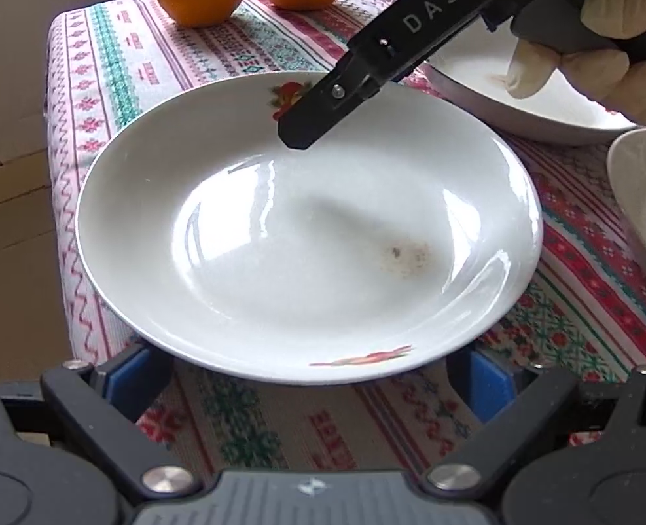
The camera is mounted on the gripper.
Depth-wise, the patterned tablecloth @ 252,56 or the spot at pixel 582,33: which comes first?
the spot at pixel 582,33
